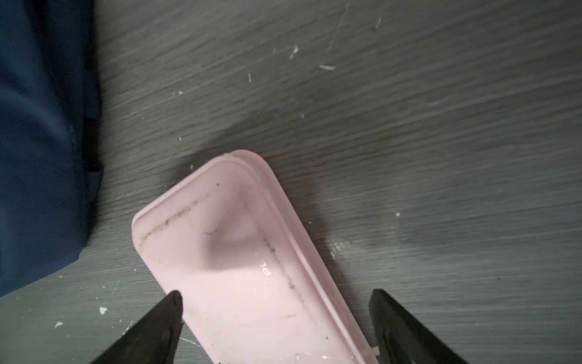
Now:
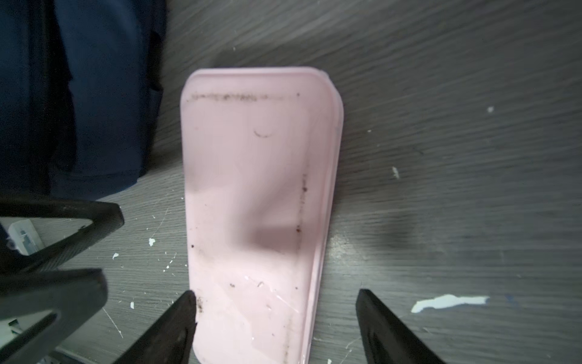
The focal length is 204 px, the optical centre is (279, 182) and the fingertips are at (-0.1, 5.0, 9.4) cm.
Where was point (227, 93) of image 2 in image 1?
[166, 219]
